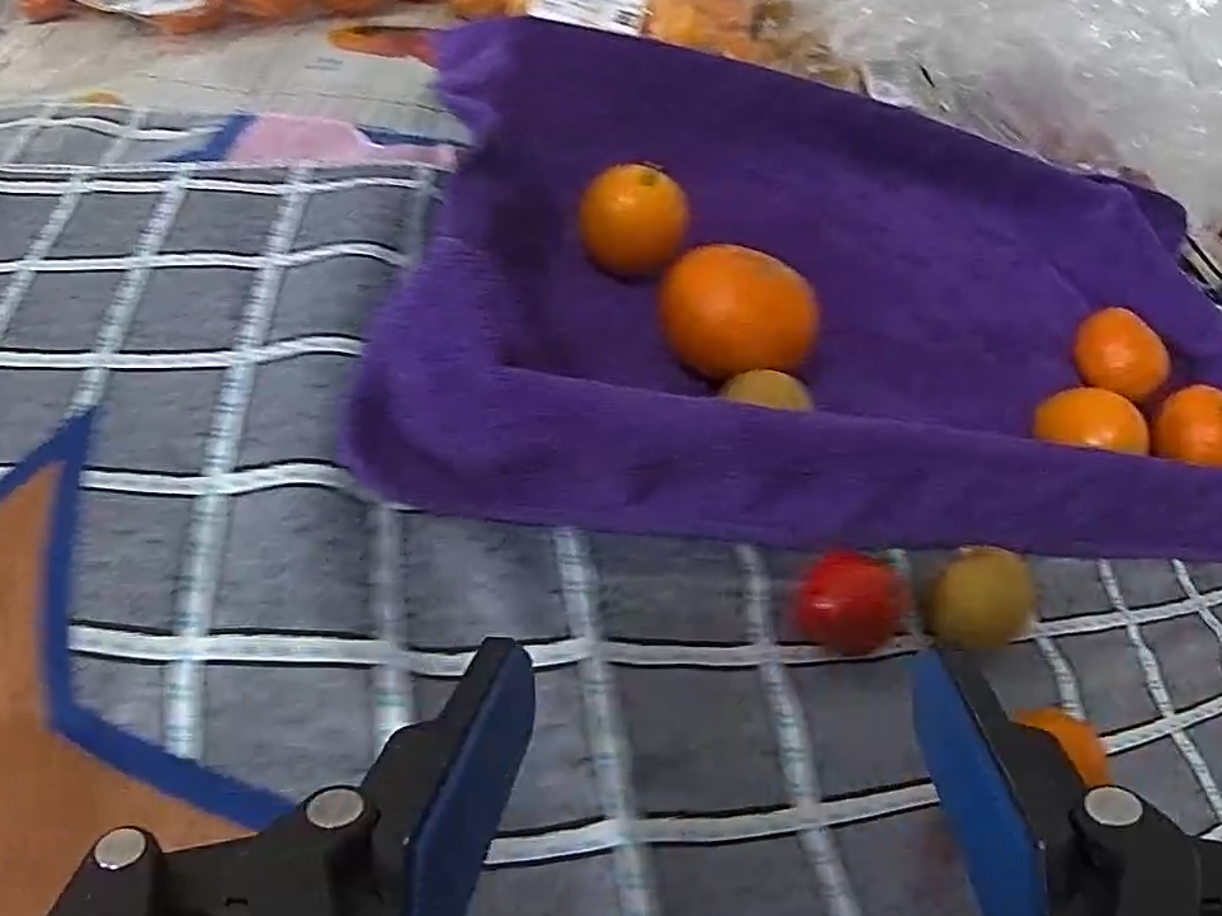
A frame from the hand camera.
The purple towel-lined tray at (866, 489) would fall on which page of a book spread, left or right, if the image is printed mirrored?
Left.
If the left and right halves of the photo were swapped, would the yellow-green fruit at (984, 600) end up in the left half?
Yes.
If the robot turns its camera a little to the right, does the red fruit at (848, 600) move toward the middle of the view?
Yes.
